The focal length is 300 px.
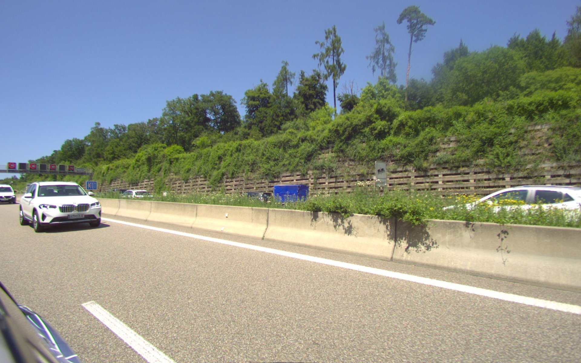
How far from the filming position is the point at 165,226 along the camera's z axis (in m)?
11.1

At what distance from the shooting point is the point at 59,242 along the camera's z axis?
8245 millimetres

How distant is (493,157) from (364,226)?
23.1 meters

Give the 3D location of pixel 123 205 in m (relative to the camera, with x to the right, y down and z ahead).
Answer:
(-7.92, 1.17, 14.68)

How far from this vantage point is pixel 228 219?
9190 mm

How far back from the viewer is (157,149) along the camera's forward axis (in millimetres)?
64304

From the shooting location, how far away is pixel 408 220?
5672 millimetres

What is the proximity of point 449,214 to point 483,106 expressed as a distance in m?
25.6

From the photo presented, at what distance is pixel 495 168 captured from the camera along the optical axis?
23.9 m

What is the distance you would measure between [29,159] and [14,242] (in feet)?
273

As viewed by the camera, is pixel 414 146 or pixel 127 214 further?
pixel 414 146

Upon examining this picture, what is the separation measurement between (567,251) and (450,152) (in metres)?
25.1

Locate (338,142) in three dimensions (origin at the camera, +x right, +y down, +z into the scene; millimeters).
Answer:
(5937, -4169, 34236)

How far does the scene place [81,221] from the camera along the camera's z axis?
11977mm

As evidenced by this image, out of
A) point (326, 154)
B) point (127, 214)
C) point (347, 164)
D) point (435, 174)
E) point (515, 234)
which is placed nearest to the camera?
point (515, 234)

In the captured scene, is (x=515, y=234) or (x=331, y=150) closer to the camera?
(x=515, y=234)

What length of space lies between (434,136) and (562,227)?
85.1 ft

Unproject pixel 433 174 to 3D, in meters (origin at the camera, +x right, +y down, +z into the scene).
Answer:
(13.18, -0.53, 26.94)

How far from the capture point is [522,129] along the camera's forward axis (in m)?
23.5

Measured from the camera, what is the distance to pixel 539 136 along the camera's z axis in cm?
2286

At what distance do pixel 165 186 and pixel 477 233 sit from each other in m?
61.0

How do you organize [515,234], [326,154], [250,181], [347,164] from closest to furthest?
[515,234] → [347,164] → [326,154] → [250,181]

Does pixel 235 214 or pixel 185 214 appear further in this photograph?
pixel 185 214
